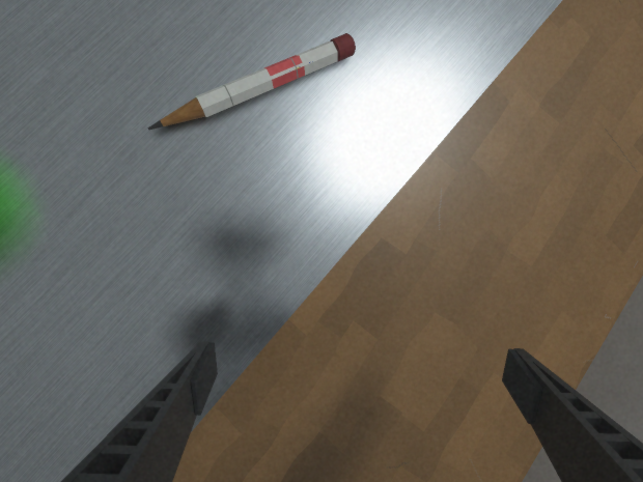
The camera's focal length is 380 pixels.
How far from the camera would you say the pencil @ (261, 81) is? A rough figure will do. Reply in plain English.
I'd say 6 in.

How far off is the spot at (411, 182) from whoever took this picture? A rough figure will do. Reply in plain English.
Depth: 7 in.

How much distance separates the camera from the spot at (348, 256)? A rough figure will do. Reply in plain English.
Roughly 6 in from the viewpoint.

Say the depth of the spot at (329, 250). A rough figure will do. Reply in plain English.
Roughly 6 in from the viewpoint.

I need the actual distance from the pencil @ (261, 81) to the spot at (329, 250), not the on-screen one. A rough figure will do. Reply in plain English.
~3 in

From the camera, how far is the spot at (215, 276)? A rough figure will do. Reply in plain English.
6 in.

